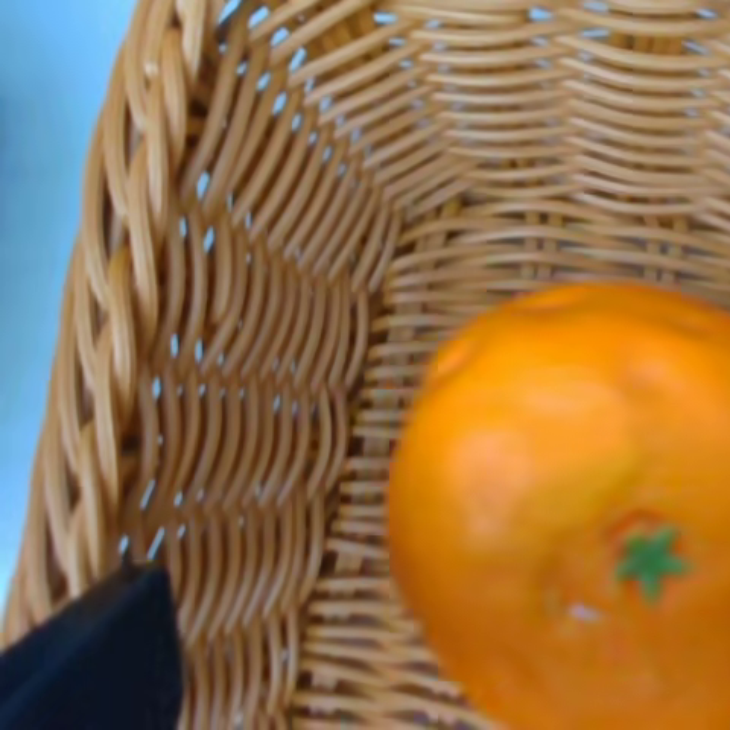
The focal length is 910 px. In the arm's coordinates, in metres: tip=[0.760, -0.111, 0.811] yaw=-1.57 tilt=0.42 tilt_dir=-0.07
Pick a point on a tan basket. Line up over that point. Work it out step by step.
Tan basket: pixel (326, 178)
Spot straight below the gripper: (512, 584)
Offset right in the picture ≈ -0.032 m
Offset up in the picture ≈ 0.069 m
Picture right, in the arm's axes = (cos(yaw), sin(yaw)) = (cos(-1.57), sin(-1.57)) = (0.001, -1.000)
Picture up, in the arm's axes = (-sin(yaw), cos(yaw)) = (1.000, 0.001)
Move = offset right · picture right + offset up · picture up = -0.032 · (0.001, -1.000) + 0.069 · (1.000, 0.001) = (0.069, 0.032) m
New position = tip + move = (0.760, -0.111) + (0.069, 0.032) = (0.829, -0.079) m
Length of the move = √(0.069² + 0.032²) = 0.076 m
Lined up before the move (within 0.02 m)? 0.076 ≥ 0.02, so no
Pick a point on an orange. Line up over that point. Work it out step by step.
Orange: pixel (616, 536)
Spot straight below the gripper: (512, 584)
Offset right in the picture ≈ 0.015 m
Offset up in the picture ≈ 0.008 m
Picture right, in the arm's axes = (cos(yaw), sin(yaw)) = (cos(-1.57), sin(-1.57)) = (0.001, -1.000)
Picture up, in the arm's axes = (-sin(yaw), cos(yaw)) = (1.000, 0.001)
Move = offset right · picture right + offset up · picture up = 0.015 · (0.001, -1.000) + 0.008 · (1.000, 0.001) = (0.008, -0.015) m
New position = tip + move = (0.760, -0.111) + (0.008, -0.015) = (0.768, -0.126) m
Length of the move = √(0.008² + (-0.015)²) = 0.017 m
Lined up before the move (within 0.02 m)? 0.017 < 0.02, so yes
